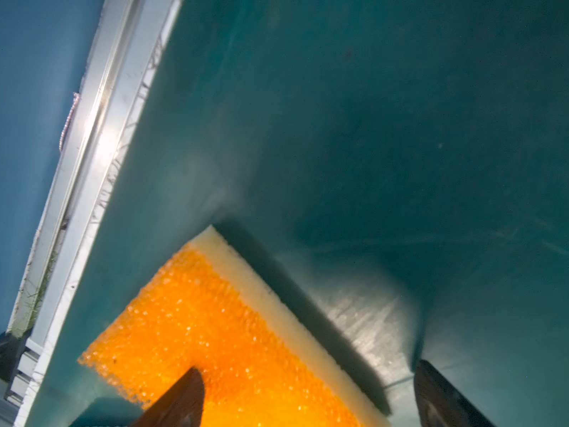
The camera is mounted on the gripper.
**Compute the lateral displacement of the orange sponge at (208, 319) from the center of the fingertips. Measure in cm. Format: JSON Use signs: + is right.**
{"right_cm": -3.4}

